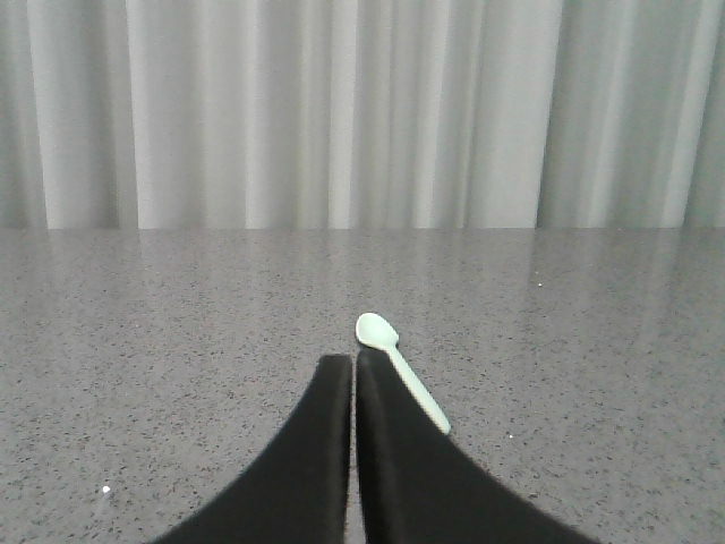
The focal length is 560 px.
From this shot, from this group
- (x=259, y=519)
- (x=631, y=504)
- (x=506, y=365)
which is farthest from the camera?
(x=506, y=365)

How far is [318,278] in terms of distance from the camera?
58.6 centimetres

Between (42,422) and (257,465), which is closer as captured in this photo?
(257,465)

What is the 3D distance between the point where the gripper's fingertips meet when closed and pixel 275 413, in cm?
24.2

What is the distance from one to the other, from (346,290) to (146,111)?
0.371m

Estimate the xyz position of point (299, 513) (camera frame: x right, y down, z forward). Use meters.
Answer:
(-0.006, 0.030, 0.064)

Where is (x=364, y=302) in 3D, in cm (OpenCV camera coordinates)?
(1.3, 5.0, 52.6)

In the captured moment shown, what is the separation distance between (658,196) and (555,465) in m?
0.679

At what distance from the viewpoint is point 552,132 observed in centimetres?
81.6

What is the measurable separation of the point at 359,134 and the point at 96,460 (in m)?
0.557

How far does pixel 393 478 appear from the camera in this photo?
0.073 m

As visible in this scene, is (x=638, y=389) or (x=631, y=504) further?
(x=638, y=389)

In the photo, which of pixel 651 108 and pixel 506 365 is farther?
pixel 651 108

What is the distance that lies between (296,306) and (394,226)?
350mm

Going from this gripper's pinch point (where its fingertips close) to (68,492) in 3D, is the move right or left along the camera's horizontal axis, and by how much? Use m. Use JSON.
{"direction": "left", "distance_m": 0.138}

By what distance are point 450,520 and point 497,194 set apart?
79.7 centimetres

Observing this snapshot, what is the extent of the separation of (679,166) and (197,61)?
2.303ft

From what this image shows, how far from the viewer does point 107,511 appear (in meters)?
0.266

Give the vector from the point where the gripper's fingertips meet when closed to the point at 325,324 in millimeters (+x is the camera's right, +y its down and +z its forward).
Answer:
(-21, 34, 353)

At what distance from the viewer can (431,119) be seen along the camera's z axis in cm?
76.7

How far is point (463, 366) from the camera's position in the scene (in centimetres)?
41.2

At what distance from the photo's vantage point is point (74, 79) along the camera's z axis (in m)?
0.718

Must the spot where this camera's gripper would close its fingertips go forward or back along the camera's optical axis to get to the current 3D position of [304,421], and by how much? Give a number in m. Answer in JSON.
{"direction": "back", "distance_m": 0.032}

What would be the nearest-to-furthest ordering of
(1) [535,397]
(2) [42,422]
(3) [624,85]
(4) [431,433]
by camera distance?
(4) [431,433] < (2) [42,422] < (1) [535,397] < (3) [624,85]

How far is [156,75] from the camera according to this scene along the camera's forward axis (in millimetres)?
715

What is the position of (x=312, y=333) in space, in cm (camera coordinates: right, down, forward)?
(-3.1, 6.9, 45.5)

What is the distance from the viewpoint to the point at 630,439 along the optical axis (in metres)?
0.334
